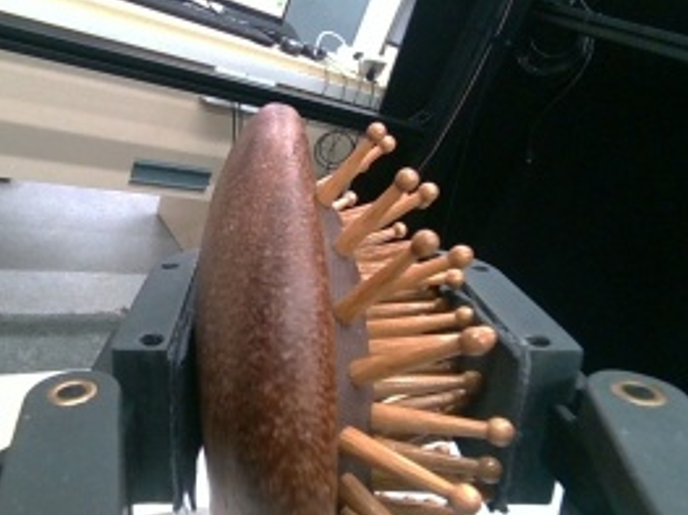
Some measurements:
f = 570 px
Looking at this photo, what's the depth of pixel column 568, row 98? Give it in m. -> Approx. 1.316 metres
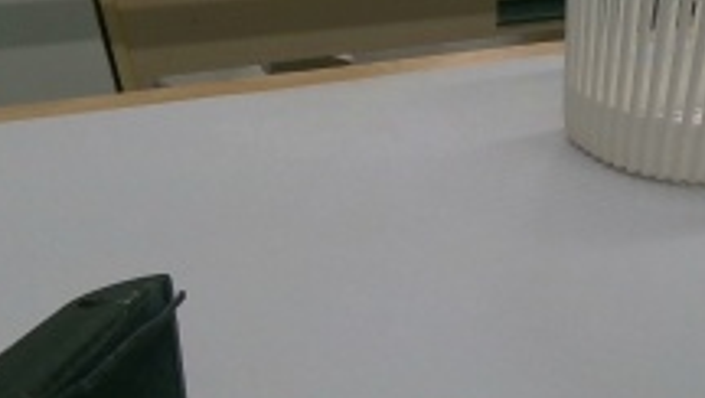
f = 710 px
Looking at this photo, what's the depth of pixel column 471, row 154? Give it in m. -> Approx. 0.356 metres
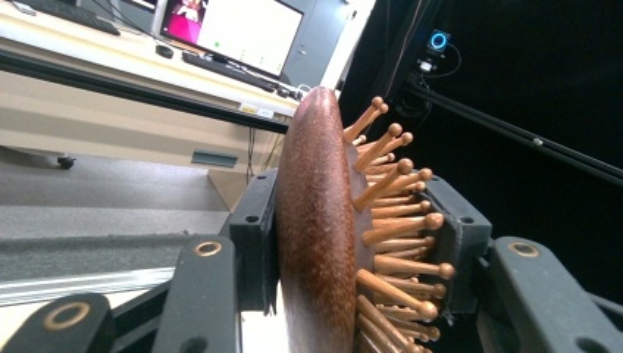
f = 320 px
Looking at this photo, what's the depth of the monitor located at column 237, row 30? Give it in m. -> Approx. 1.538 metres
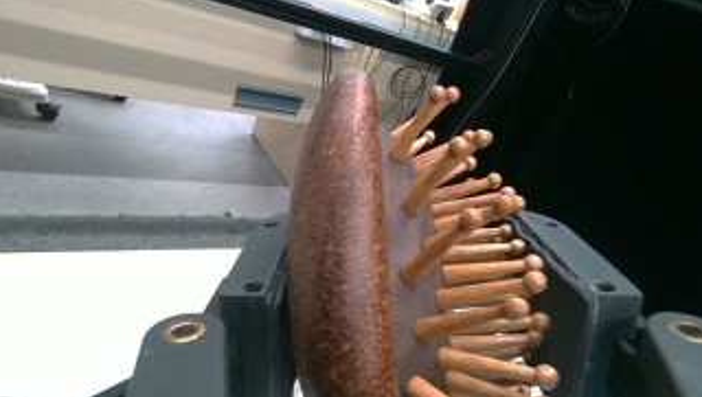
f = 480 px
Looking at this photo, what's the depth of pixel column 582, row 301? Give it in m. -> Approx. 0.078 metres
